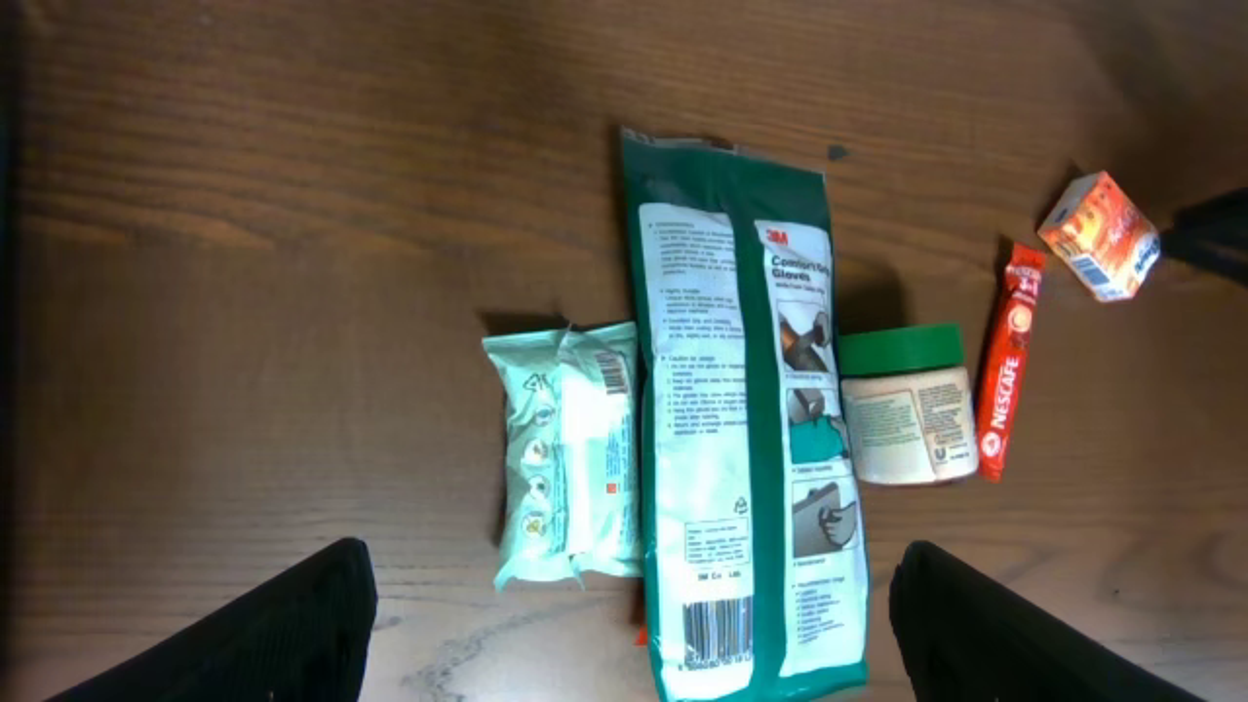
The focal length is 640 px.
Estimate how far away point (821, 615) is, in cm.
31.7
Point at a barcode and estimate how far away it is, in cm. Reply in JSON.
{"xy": [716, 623], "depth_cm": 29.3}
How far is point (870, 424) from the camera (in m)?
0.335
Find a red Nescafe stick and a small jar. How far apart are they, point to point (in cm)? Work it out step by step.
Red Nescafe stick: pixel (1020, 291), depth ≈ 40.7 cm
Small jar: pixel (903, 371), depth ≈ 32.7 cm
Gap in the image plane ≈ 12.2 cm
Depth gap = 40.7 − 32.7 = 8.0 cm
Total distance = √(gap in the image plane² + depth gap²) = √(12.2² + 8.0²) = 14.6 cm
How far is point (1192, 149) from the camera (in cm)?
49.1
